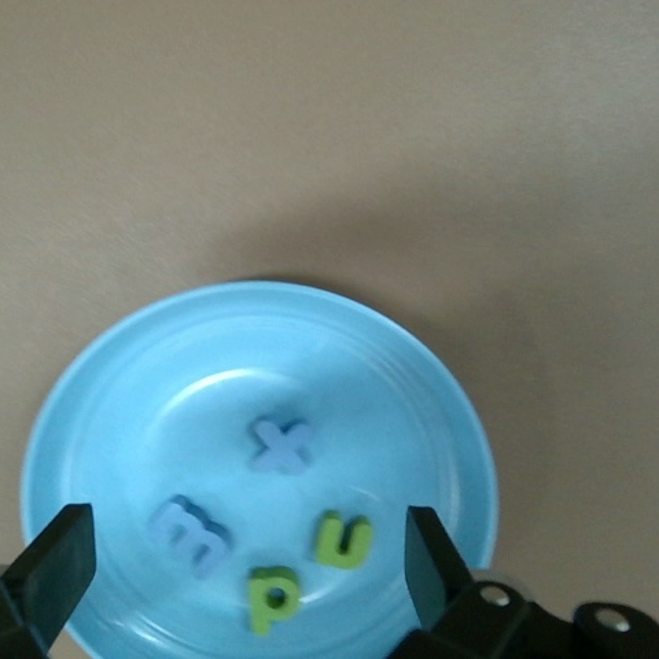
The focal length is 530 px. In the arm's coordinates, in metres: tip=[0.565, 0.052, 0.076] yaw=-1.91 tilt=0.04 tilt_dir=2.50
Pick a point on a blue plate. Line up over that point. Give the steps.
Blue plate: at (246, 408)
Going straight down, the gripper lands at: (262, 454)
Gap right in the image ≈ -0.007 m
Gap up in the image ≈ 0.020 m
Image right, in the arm's axes = (cos(yaw), sin(yaw)) = (cos(-1.91), sin(-1.91)) = (-0.333, -0.943)
Image up, in the arm's axes = (-sin(yaw), cos(yaw)) = (0.943, -0.333)
Move = gap right × image right + gap up × image up = -0.007 × (-0.333, -0.943) + 0.020 × (0.943, -0.333) = (0.021, 0.000) m
Goal = tip + move = (0.565, 0.052) + (0.021, 0.000) = (0.586, 0.052) m
Length of the move = √(0.021² + 0.000²) = 0.021 m
Lined up before moving (within 0.02 m)? 0.021 ≥ 0.02, so no
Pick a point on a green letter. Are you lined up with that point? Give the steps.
Green letter: at (273, 589)
Going straight down, the gripper lands at: (262, 454)
Gap right in the image ≈ 0.003 m
Gap up in the image ≈ -0.069 m
Image right, in the arm's axes = (cos(yaw), sin(yaw)) = (cos(-1.91), sin(-1.91)) = (-0.333, -0.943)
Image up, in the arm's axes = (-sin(yaw), cos(yaw)) = (0.943, -0.333)
Move = gap right × image right + gap up × image up = 0.003 × (-0.333, -0.943) + (-0.069) × (0.943, -0.333) = (-0.066, 0.020) m
Goal = tip + move = (0.565, 0.052) + (-0.066, 0.020) = (0.499, 0.072) m
Length of the move = √((-0.066)² + 0.020²) = 0.069 m
Lined up (within 0.02 m)? 0.069 ≥ 0.02, so no
